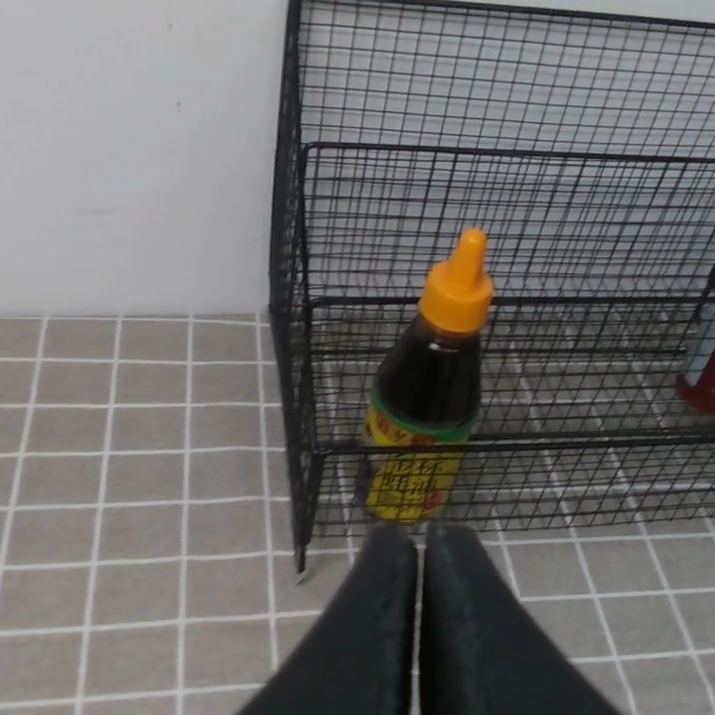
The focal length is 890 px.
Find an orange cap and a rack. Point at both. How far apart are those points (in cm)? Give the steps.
Orange cap: pixel (461, 286), depth ≈ 40.0 cm
Rack: pixel (611, 137), depth ≈ 60.7 cm
Difference in the image plane ≈ 16.5 cm
Depth difference = 60.7 − 40.0 = 20.7 cm
Distance = √(difference in the image plane² + depth difference²) = √(16.5² + 20.7²) = 26.5 cm
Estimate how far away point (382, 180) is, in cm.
60.0
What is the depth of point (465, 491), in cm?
57.0
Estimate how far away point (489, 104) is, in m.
0.574
